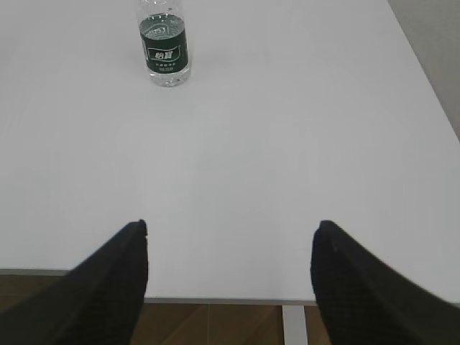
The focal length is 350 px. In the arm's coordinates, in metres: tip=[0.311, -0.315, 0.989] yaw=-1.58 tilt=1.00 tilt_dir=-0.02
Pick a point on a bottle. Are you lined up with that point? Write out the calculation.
Bottle: at (160, 17)
Spot straight below the gripper: (220, 330)
Gap right in the picture ≈ -0.075 m
Gap up in the picture ≈ 0.346 m
Picture right, in the arm's axes = (cos(yaw), sin(yaw)) = (cos(-1.58), sin(-1.58)) = (-0.009, -1.000)
Picture up, in the arm's axes = (-sin(yaw), cos(yaw)) = (1.000, -0.009)
Move = gap right · picture right + gap up · picture up = -0.075 · (-0.009, -1.000) + 0.346 · (1.000, -0.009) = (0.347, 0.072) m
Goal = tip + move = (0.311, -0.315) + (0.347, 0.072) = (0.658, -0.243) m
Distance to move = √(0.347² + 0.072²) = 0.354 m
Lined up (within 0.02 m)? 0.354 ≥ 0.02, so no
